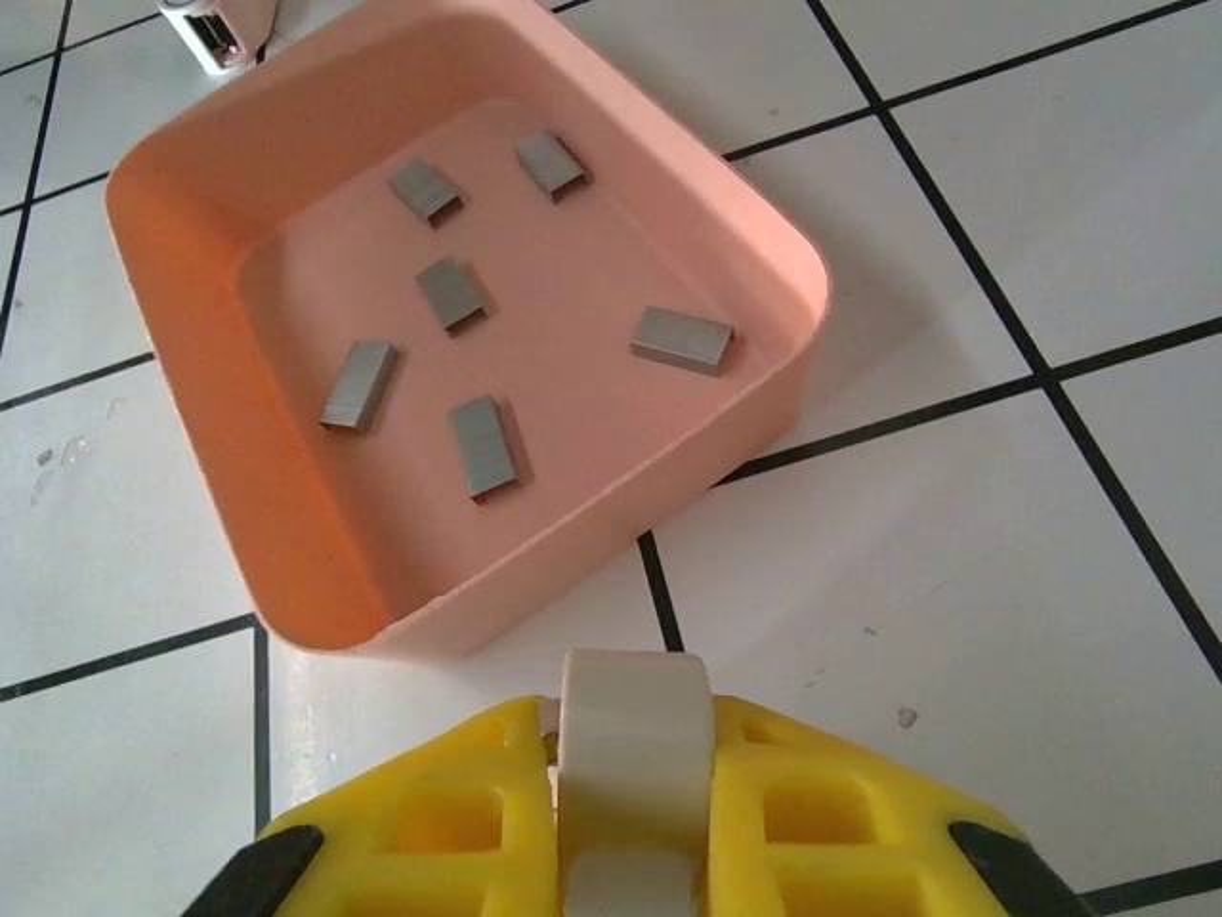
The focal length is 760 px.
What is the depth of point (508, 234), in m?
0.23
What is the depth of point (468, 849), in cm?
6.3
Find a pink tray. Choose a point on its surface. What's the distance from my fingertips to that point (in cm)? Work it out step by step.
Where the fingertips would meet: pixel (627, 745), depth: about 9.3 cm
Pink tray: pixel (573, 554), depth: about 15.6 cm
Ahead = object depth - fingertip depth = 15.6 - 9.3 = 6.3 cm
Right of the fingertips: about -1.0 cm
Down from the fingertips: about -1.6 cm
Total distance = sqrt(ahead^2 + right^2 + down^2) = sqrt(6.3^2 + (-1.0)^2 + (-1.6)^2) = 6.6 cm
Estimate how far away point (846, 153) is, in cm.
21.6
